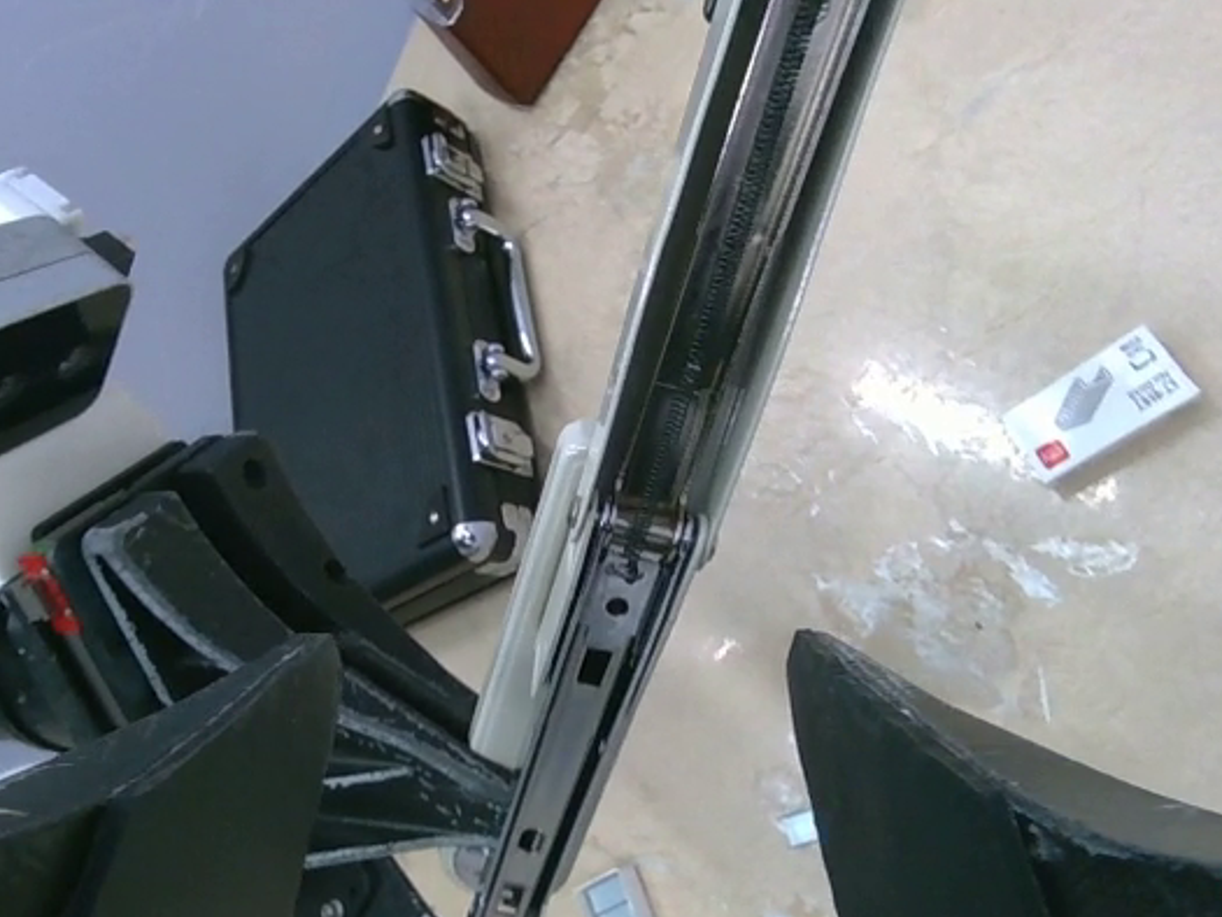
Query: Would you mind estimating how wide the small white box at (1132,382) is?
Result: Roughly 2.9cm
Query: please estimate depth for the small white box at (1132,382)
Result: Roughly 30.2cm
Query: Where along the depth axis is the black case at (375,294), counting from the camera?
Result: Roughly 51.4cm
